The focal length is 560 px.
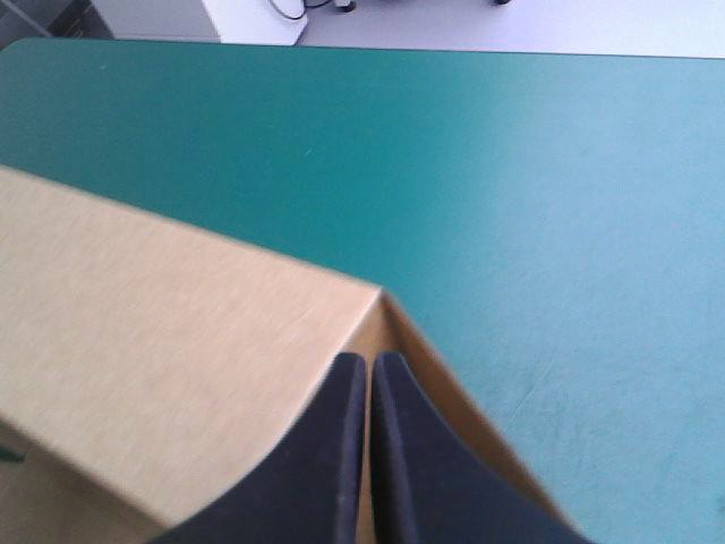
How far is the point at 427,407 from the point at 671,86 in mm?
474

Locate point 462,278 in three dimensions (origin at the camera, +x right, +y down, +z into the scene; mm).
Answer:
(75, 24, 415)

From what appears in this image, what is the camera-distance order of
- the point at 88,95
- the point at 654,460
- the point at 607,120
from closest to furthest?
the point at 654,460 < the point at 607,120 < the point at 88,95

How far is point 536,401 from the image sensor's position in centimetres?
35.5

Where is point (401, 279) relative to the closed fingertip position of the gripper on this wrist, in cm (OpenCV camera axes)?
(3.0, -0.6, 30.4)

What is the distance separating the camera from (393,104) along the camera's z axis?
53.6 centimetres

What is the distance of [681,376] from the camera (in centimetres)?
34.3

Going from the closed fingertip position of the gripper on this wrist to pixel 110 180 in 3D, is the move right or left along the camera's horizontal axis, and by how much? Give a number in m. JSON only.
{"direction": "left", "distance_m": 0.255}

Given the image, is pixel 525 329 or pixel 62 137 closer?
pixel 525 329

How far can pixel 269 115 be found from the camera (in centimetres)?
57.0

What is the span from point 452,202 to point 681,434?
8.77 inches

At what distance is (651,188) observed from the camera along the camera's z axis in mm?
419

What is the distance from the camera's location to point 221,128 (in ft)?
1.889

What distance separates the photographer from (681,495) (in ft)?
1.017

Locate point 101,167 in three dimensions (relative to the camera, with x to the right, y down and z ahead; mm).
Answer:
(-269, -81, 586)

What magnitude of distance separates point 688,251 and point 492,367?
15.7cm

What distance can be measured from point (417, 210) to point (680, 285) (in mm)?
194

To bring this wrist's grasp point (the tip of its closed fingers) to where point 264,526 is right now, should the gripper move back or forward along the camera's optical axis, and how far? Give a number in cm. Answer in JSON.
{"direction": "back", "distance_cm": 6.1}

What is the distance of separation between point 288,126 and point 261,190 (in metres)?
0.081

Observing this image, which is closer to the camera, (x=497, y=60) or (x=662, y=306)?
(x=662, y=306)

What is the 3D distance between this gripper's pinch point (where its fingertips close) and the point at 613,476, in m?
0.266

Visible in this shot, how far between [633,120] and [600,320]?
0.183 m

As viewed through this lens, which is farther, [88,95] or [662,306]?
[88,95]

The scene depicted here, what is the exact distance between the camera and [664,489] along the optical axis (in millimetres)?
313

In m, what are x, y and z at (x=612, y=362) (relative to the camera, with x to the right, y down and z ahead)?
(0.159, 0.074, 0.357)

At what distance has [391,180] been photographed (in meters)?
0.484

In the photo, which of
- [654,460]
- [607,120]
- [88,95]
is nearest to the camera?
[654,460]
